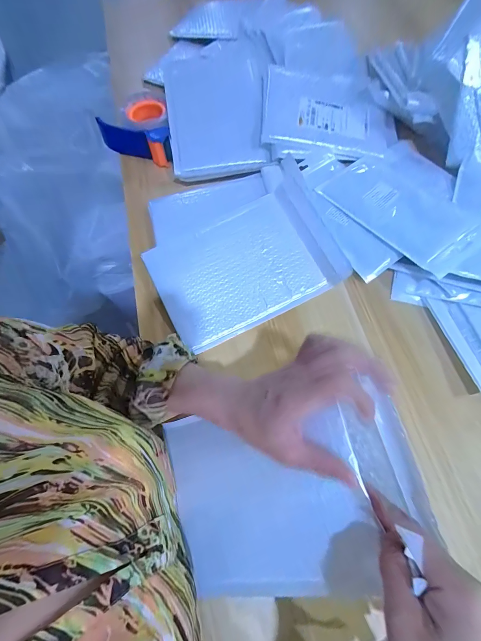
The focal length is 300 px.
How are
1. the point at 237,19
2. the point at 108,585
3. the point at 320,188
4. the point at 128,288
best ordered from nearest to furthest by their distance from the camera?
the point at 108,585 < the point at 320,188 < the point at 237,19 < the point at 128,288

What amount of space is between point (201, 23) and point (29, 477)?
0.90m

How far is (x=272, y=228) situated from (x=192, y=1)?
842 mm

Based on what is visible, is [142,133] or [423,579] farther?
[142,133]

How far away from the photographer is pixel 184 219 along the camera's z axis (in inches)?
18.74

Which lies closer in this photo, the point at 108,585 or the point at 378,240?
the point at 108,585

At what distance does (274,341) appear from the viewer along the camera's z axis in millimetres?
426

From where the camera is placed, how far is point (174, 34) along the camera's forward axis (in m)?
0.71

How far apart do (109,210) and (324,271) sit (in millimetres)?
711

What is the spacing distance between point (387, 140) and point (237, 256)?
36.8cm

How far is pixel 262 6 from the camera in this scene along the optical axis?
649mm

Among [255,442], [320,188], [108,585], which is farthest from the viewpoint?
[320,188]

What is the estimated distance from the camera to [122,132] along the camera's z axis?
20.70 inches

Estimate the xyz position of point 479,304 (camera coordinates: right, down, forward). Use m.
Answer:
(0.324, -0.021, 0.412)

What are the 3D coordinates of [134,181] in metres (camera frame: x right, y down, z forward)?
(-0.191, -0.248, 0.544)

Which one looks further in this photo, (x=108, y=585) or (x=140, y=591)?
(x=140, y=591)

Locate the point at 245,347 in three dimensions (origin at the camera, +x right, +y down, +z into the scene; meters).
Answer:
(0.006, 0.038, 0.418)

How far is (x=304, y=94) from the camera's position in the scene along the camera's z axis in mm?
553

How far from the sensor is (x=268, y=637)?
0.30m

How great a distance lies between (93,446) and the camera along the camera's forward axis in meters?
0.21

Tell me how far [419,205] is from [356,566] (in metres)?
0.47

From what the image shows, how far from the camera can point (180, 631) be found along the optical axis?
20.8 cm

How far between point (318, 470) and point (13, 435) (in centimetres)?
20.7
